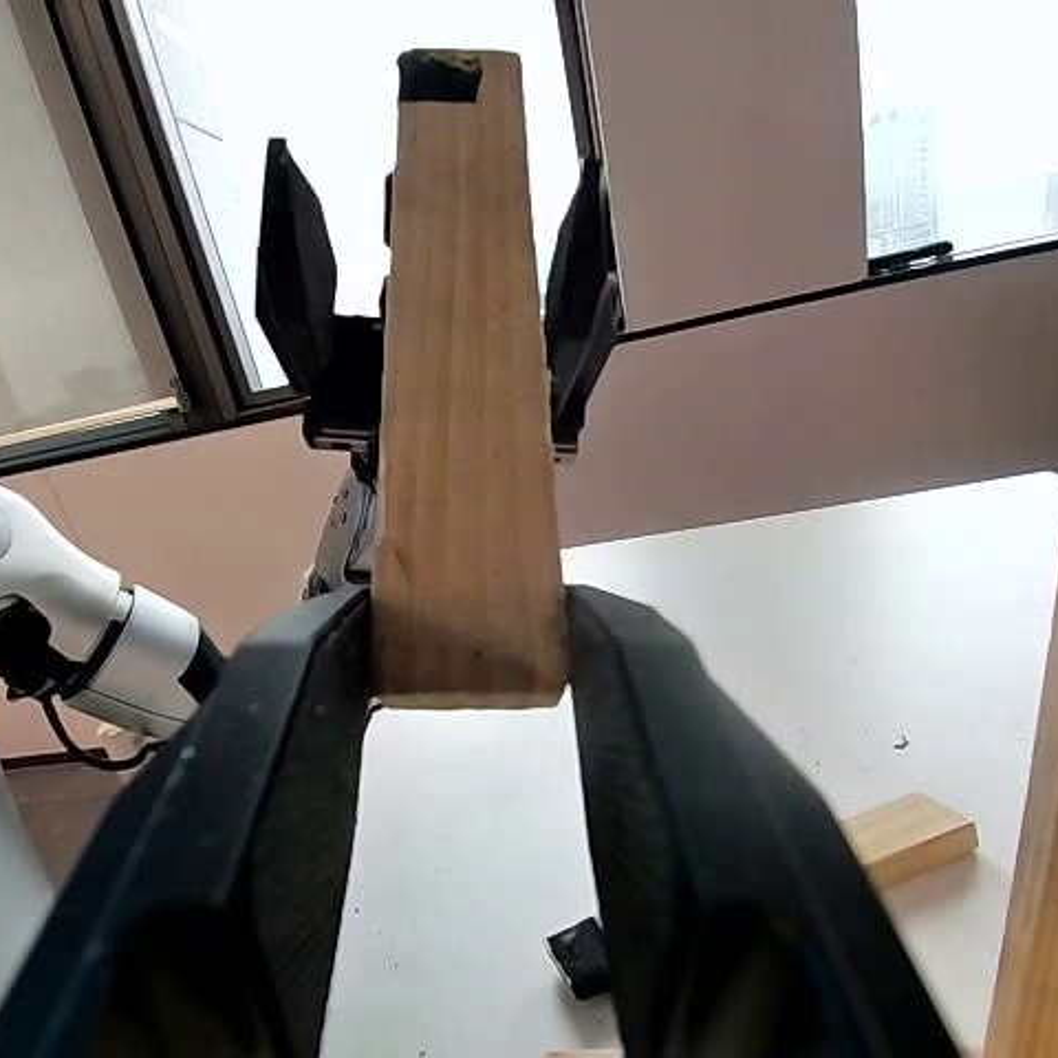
### Before I pick it up, is the slanted leg at (461, 331) wider than 0.056m?
A: Yes
B: No
B

### What's the distance to the slanted leg at (461, 331) from the camera position?
A: 0.125m
B: 0.031m
C: 0.062m
A

